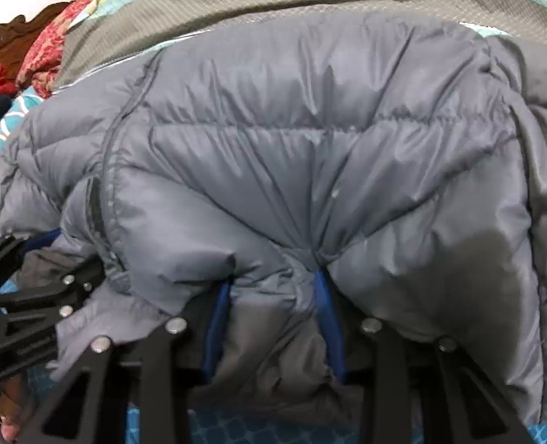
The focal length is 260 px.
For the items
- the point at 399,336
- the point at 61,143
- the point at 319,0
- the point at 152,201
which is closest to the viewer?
the point at 399,336

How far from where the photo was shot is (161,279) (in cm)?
8.7

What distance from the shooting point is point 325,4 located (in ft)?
1.030

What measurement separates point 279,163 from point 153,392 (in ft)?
0.258

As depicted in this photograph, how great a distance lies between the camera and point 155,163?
0.094 m

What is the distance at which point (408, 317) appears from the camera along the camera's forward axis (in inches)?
3.10

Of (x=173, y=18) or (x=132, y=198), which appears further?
(x=173, y=18)

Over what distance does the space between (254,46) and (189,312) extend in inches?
4.14

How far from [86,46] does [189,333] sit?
831 mm

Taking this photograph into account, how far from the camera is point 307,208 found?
0.304ft

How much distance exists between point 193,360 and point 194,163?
0.219 feet

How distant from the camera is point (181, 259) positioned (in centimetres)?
8.4

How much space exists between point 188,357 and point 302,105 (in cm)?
8.6

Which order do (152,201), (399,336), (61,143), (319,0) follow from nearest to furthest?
(399,336)
(152,201)
(61,143)
(319,0)

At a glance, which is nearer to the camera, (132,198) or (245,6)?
(132,198)

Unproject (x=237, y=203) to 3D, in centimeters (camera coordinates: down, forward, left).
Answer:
(-0.7, 9.5, 1.3)

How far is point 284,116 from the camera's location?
0.083 m

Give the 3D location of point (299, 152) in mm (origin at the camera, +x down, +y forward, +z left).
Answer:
(-23, 84, -9)

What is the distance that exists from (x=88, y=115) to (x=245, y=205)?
0.107 m

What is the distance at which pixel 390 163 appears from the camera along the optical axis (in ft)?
0.242

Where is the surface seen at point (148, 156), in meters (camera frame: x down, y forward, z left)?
(-0.026, 0.094, 0.050)

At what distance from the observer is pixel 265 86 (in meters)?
0.082
